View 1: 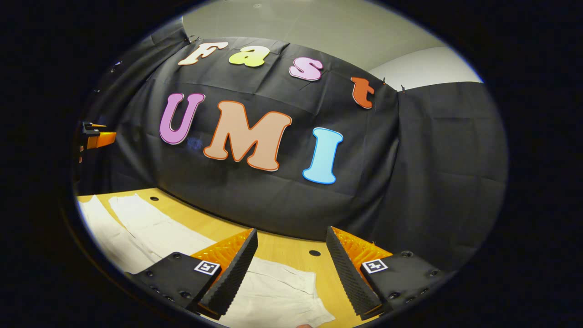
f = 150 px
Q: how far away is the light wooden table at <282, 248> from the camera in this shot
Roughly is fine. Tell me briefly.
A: 57 centimetres.
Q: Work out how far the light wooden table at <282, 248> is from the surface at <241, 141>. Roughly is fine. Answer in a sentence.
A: I'd say 58 centimetres.
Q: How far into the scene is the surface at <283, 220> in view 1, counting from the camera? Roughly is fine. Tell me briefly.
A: Somewhere near 68 centimetres.
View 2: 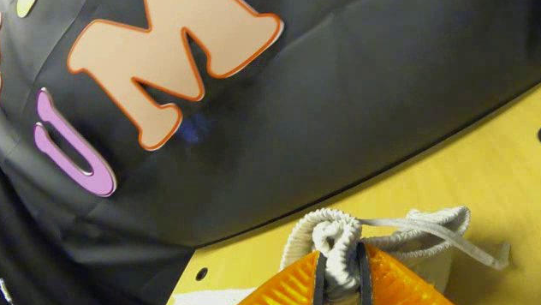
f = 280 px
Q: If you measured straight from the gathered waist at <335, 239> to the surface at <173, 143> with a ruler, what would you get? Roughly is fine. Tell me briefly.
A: Roughly 46 centimetres in a straight line.
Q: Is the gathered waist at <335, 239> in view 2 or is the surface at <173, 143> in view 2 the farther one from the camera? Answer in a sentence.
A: The farther one is the surface at <173, 143> in view 2.
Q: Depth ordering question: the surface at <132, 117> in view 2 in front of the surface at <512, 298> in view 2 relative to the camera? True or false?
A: false
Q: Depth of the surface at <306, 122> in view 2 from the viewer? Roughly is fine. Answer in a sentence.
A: The camera is 50 centimetres from the surface at <306, 122> in view 2.
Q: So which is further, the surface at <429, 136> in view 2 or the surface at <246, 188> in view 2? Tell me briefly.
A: The surface at <246, 188> in view 2.
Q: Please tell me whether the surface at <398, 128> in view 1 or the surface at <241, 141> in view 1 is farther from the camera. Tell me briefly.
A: The surface at <398, 128> in view 1, I'd say.
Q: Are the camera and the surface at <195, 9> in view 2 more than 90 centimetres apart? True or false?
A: false
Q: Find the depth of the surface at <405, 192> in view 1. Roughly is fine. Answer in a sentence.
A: The camera is 71 centimetres from the surface at <405, 192> in view 1.
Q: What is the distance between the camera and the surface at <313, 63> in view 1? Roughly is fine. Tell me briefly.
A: 73 centimetres from the camera.
